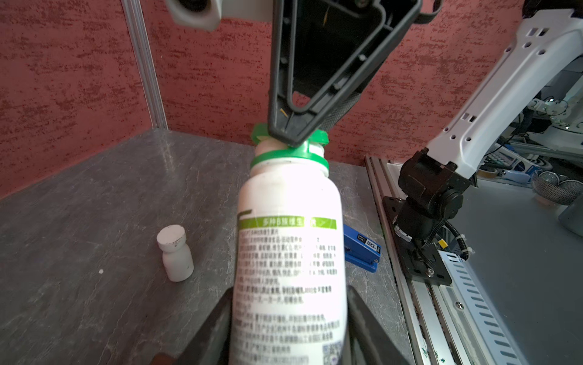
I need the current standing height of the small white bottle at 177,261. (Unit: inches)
2.9 inches.

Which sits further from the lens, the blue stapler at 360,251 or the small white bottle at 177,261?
The blue stapler.

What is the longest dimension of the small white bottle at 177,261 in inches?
3.0 inches.

